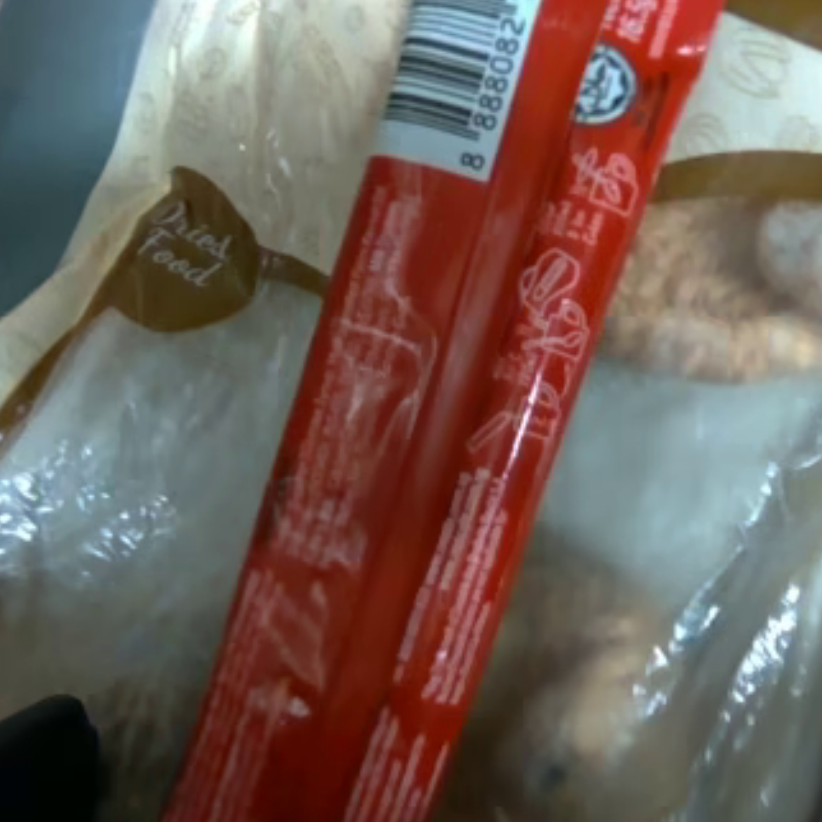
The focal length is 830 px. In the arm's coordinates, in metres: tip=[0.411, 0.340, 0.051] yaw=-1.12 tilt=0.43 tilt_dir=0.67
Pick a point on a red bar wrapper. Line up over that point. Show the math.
Red bar wrapper: pixel (287, 670)
Going straight down, the gripper lands at: (517, 745)
Error right in the image ≈ -0.022 m
Error up in the image ≈ 0.013 m
Image right, in the arm's axes = (cos(yaw), sin(yaw)) = (cos(-1.12), sin(-1.12)) = (0.436, -0.900)
Image up, in the arm's axes = (-sin(yaw), cos(yaw)) = (0.900, 0.436)
Move = error right × image right + error up × image up = -0.022 × (0.436, -0.900) + 0.013 × (0.900, 0.436) = (0.002, 0.025) m
Target = tip + move = (0.411, 0.340) + (0.002, 0.025) = (0.413, 0.365) m
Length of the move = √(0.002² + 0.025²) = 0.025 m
Already lined up (within 0.02 m)? 0.025 ≥ 0.02, so no
